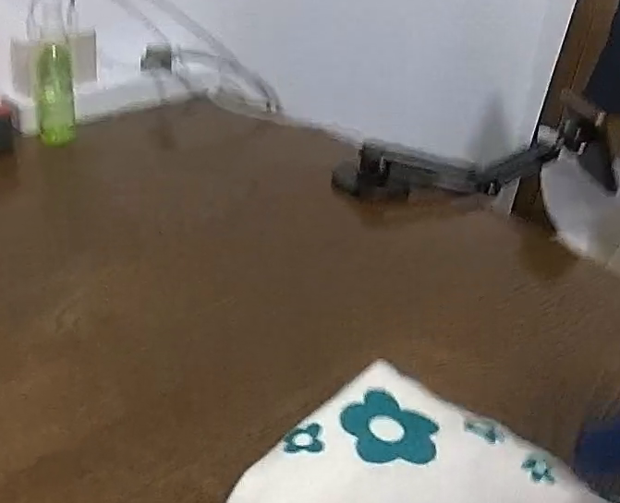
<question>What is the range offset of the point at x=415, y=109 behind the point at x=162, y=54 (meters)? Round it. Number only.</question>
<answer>0.36</answer>
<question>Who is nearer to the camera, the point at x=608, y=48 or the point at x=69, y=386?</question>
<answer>point at x=69, y=386</answer>
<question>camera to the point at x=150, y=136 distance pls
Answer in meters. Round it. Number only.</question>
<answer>0.59</answer>
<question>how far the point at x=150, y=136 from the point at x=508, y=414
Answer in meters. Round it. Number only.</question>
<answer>0.40</answer>
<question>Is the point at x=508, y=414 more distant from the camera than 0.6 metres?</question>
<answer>No</answer>
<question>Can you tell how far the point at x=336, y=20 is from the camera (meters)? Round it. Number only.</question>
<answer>0.86</answer>
